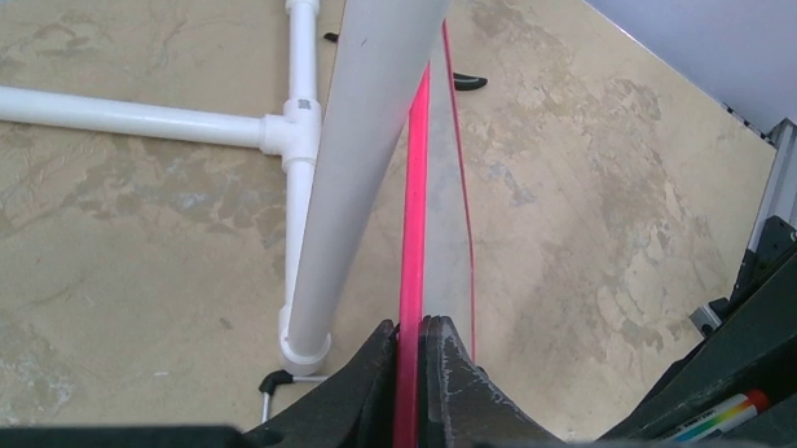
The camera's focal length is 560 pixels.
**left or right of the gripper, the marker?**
right

